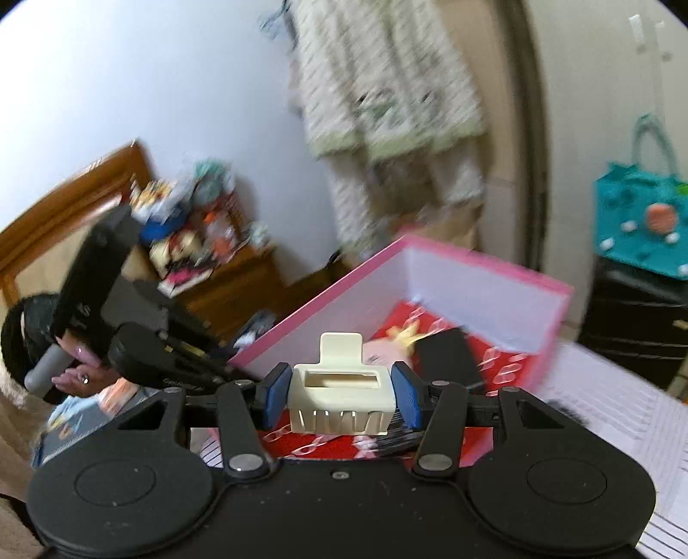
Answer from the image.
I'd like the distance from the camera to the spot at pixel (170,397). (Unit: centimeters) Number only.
8.1
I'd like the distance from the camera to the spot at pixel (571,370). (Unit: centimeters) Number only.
28.9
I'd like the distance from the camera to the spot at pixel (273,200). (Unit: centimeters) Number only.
145.3
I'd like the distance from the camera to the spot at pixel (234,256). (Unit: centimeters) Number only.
110.6
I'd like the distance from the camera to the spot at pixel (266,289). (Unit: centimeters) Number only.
118.7
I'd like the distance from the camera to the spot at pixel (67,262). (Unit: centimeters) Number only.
94.8
